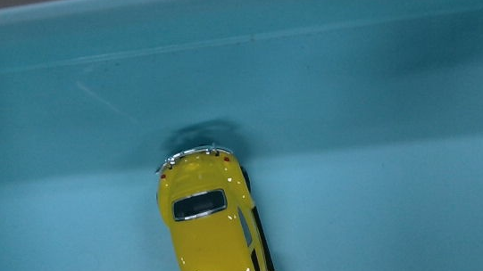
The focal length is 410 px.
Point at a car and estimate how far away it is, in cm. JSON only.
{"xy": [208, 210], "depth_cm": 19.3}
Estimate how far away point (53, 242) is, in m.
0.24
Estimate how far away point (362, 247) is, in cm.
22.6
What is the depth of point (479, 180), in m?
0.21
